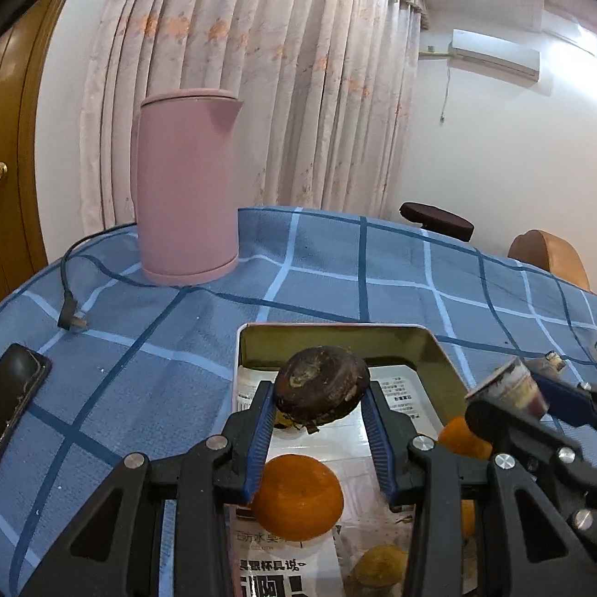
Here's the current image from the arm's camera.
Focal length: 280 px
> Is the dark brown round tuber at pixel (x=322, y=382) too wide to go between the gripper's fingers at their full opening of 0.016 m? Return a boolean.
True
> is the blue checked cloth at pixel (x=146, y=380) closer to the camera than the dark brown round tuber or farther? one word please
Farther.
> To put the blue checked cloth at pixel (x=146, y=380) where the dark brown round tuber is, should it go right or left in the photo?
Right.
